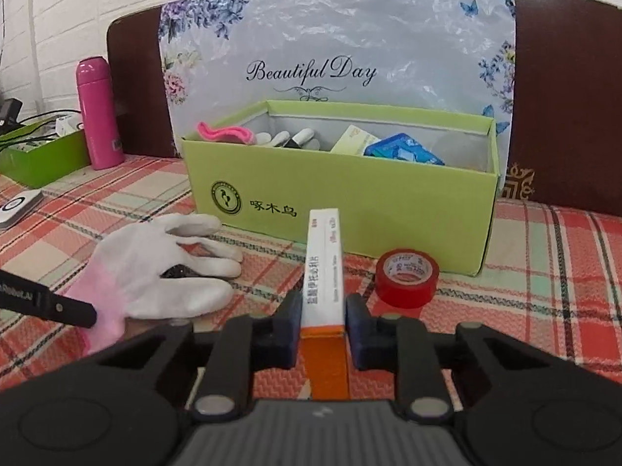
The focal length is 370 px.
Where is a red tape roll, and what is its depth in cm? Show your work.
Location: (407, 275)
Endpoints: (375, 274), (437, 283)
Span in pixels = sqrt((437 - 375)^2 + (283 - 274)^2) = 63 px
Physical span: about 4.4 cm
Depth = focal length * physical span / span in pixels = 370 * 4.4 / 63 = 25.8 cm
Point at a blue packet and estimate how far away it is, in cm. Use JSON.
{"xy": [401, 146], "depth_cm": 28.6}
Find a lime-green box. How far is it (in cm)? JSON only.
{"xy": [437, 210], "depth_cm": 25.3}
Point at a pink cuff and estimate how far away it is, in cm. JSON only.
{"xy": [94, 286], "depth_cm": 22.5}
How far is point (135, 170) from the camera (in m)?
0.511
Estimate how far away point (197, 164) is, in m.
0.330
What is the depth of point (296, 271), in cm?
28.7
